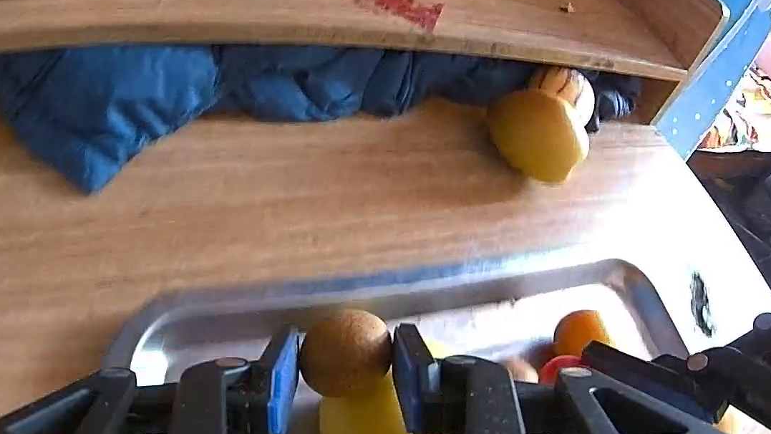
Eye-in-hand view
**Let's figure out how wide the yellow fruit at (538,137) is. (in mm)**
~62 mm

